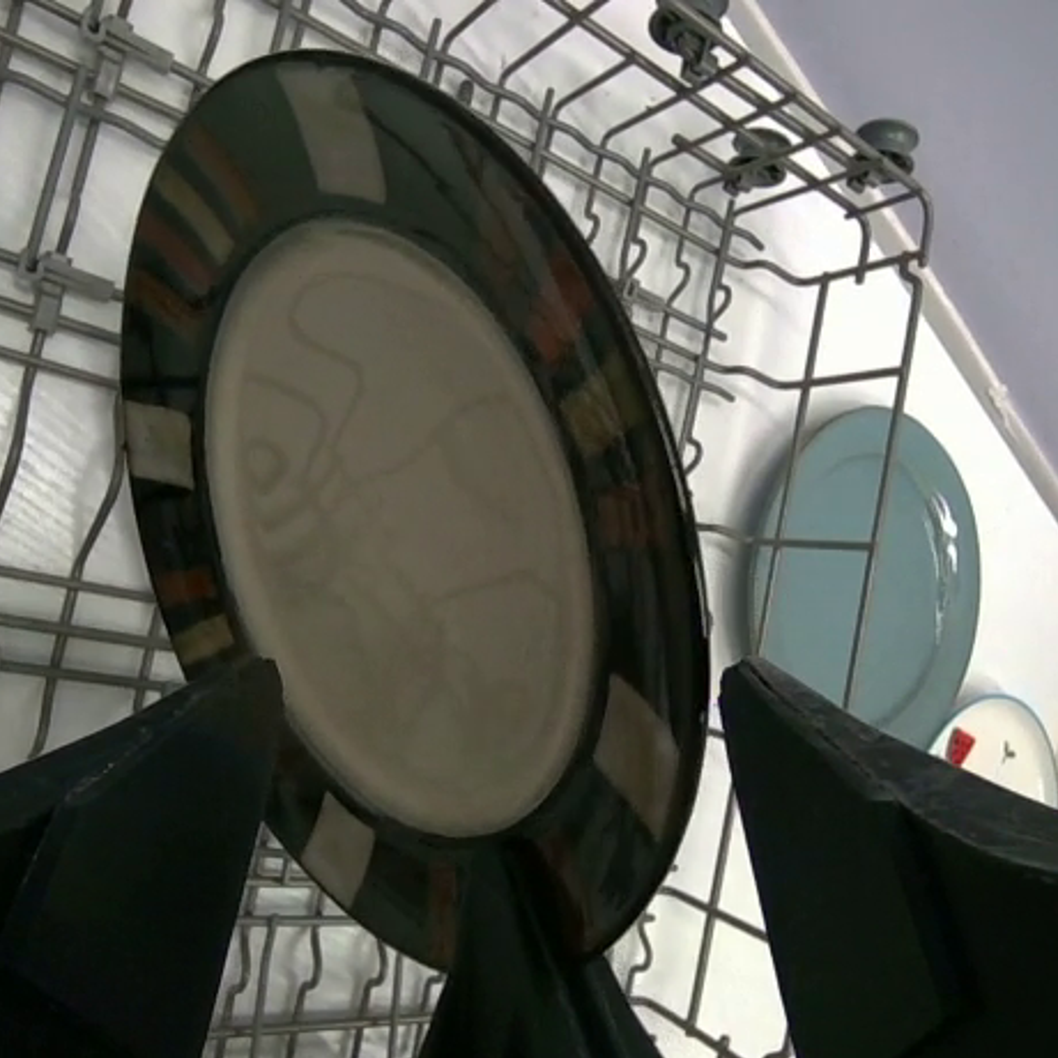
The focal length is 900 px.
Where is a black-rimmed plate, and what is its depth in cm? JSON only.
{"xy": [408, 488], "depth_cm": 22.3}
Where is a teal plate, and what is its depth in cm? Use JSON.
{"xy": [925, 576], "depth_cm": 57.4}
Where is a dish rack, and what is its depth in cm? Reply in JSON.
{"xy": [691, 159], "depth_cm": 45.6}
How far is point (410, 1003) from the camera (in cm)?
38.3
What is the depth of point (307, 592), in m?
0.262
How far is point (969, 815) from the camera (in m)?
0.077
